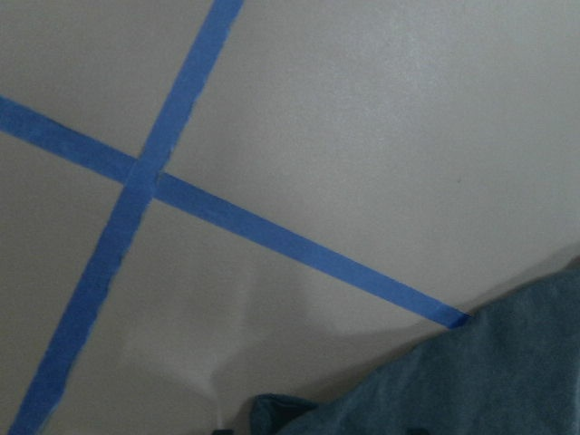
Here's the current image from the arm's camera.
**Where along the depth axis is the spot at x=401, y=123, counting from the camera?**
I'd say 199 mm.

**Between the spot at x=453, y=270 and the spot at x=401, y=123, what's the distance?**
I'd say 76 mm.

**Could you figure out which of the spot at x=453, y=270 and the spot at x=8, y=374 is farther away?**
That's the spot at x=453, y=270.

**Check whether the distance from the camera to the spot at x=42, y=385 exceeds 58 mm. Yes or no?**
Yes.

